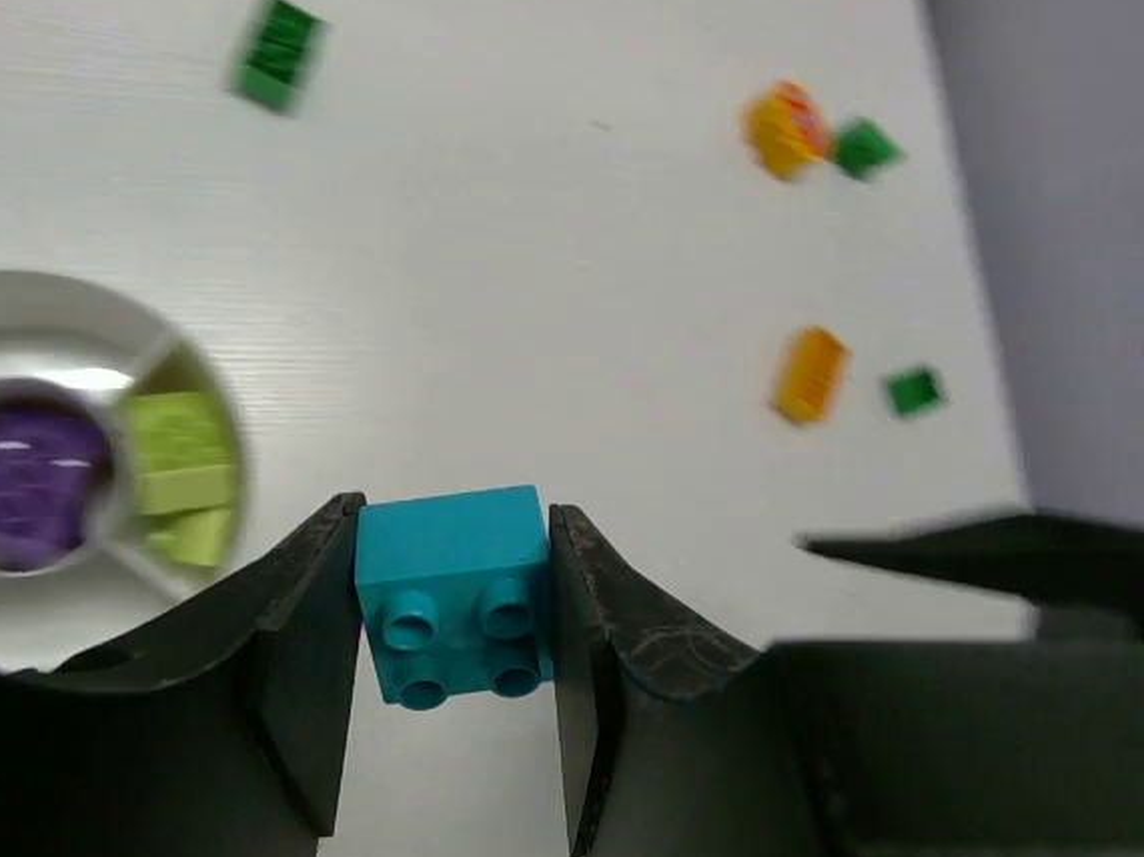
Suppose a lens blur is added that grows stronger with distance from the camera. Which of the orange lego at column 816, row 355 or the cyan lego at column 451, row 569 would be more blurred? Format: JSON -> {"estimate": "the orange lego"}
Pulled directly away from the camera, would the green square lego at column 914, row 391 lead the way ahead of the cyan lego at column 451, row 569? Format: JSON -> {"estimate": "yes"}
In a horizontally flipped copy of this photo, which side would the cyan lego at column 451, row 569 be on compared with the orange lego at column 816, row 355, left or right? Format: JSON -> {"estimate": "right"}
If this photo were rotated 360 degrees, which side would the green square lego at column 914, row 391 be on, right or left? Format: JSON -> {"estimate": "right"}
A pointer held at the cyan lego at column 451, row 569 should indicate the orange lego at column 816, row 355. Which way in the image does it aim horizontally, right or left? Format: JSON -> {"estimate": "right"}
